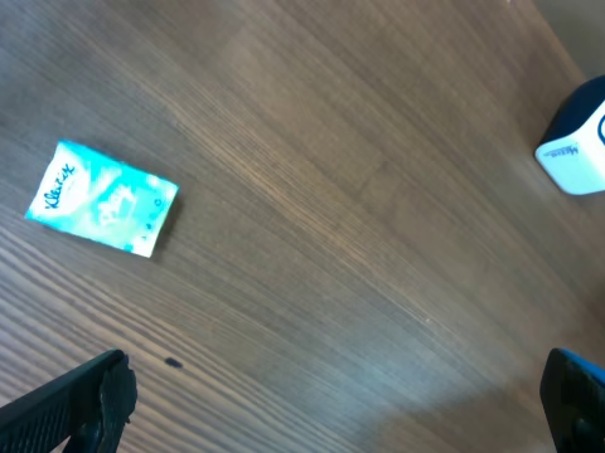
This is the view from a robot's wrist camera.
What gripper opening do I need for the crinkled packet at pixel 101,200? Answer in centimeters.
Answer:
5.0 centimeters
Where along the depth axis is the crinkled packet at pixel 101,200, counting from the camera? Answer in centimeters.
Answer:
25.1 centimeters
